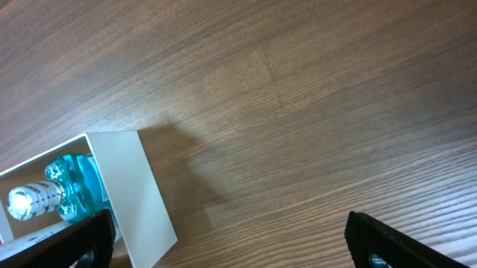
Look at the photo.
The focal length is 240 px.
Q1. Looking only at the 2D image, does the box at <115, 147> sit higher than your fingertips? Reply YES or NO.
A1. YES

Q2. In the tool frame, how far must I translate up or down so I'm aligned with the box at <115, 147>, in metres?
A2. 0.080 m down

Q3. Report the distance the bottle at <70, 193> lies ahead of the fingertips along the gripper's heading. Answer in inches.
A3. approximately 5.1 in

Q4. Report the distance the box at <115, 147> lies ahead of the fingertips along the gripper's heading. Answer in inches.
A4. approximately 8.3 in

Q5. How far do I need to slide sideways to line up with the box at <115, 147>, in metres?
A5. 0.162 m left

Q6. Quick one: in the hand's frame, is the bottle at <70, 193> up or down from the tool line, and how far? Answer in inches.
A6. 3.6 in down

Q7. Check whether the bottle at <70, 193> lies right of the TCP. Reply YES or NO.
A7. NO

